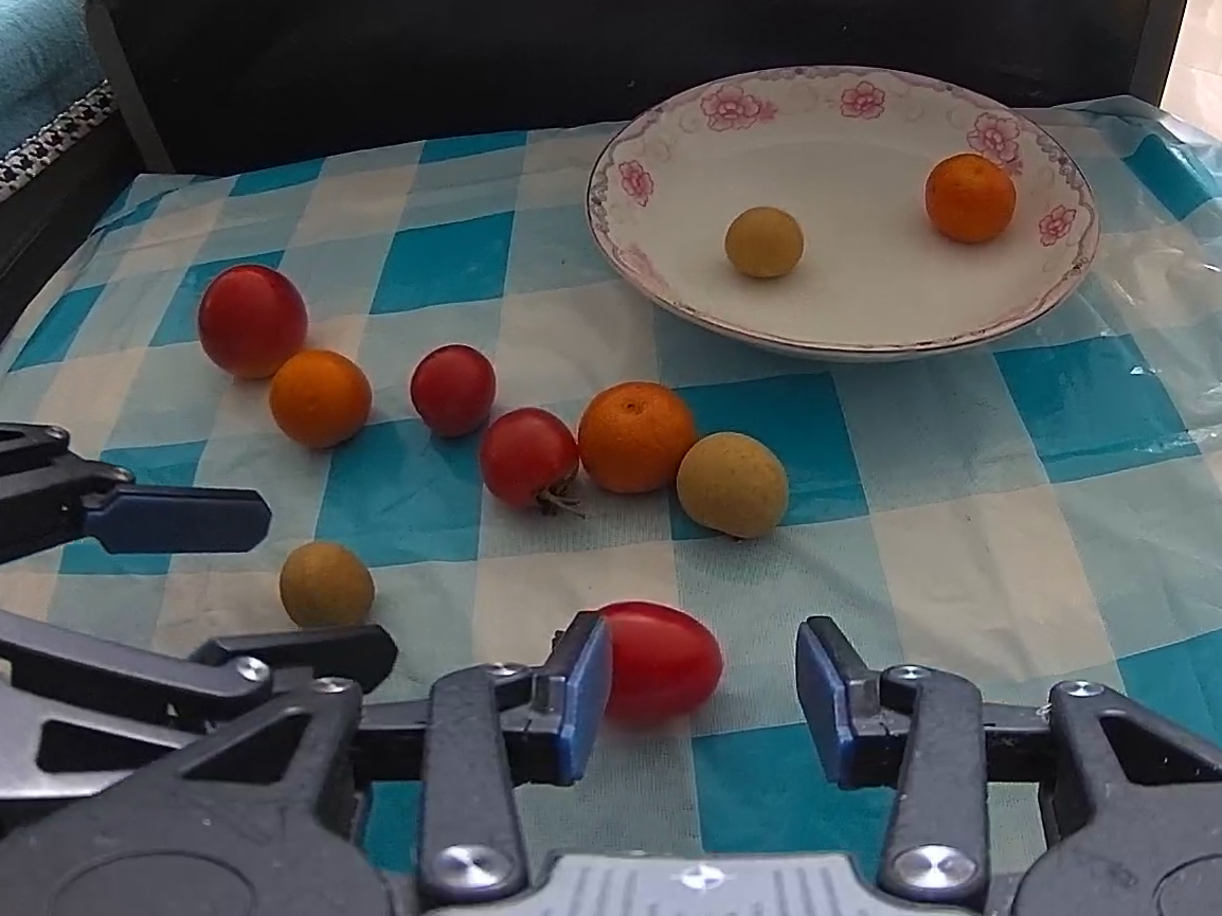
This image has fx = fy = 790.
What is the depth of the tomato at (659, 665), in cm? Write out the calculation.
Real span ≈ 2.9 cm
Opposite edges: (641, 600), (674, 719)
Span in the image = sqrt((674 - 641)^2 + (719 - 600)^2) = 123 px
Distance from the camera = focal length * real span / span in the image = 790 * 2.9 / 123 = 18.6 cm
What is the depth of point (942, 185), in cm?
26.4
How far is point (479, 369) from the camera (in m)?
0.236
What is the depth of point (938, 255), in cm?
27.3
